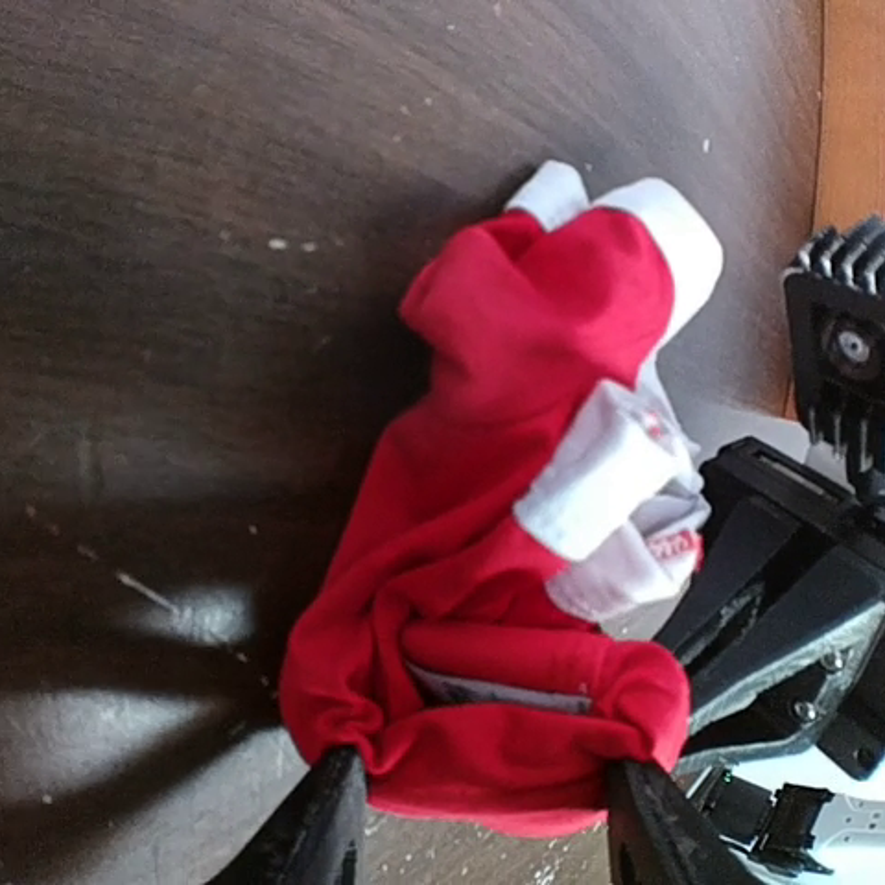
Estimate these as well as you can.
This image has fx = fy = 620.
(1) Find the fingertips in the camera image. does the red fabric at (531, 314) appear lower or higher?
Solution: higher
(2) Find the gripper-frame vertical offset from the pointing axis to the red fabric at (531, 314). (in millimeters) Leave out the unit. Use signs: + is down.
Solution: -68
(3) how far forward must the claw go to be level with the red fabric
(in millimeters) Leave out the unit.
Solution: 28
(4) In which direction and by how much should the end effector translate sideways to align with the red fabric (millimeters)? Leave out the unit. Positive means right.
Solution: 5
